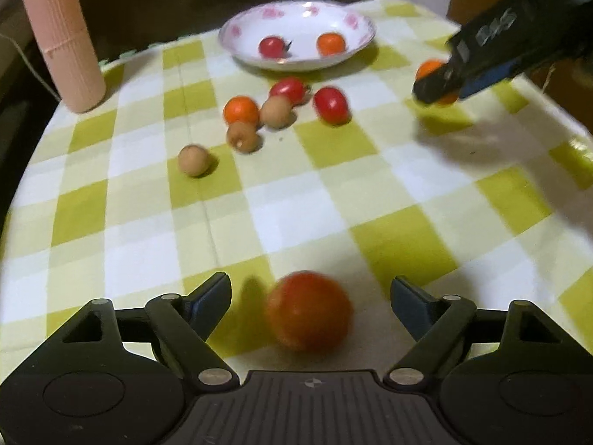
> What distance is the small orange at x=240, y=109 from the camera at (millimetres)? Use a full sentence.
The small orange at x=240, y=109 has a depth from the camera of 259 mm.
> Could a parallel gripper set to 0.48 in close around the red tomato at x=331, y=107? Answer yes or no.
no
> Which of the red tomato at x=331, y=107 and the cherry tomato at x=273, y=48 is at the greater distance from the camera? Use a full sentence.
Of the red tomato at x=331, y=107 and the cherry tomato at x=273, y=48, the one sitting further away is the cherry tomato.
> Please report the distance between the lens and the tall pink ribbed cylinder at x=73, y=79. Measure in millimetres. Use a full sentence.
In this image, the depth of the tall pink ribbed cylinder at x=73, y=79 is roughly 264 mm.
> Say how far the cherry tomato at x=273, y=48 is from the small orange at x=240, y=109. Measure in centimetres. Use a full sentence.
The small orange at x=240, y=109 lies at a distance from the cherry tomato at x=273, y=48 of about 11.2 cm.
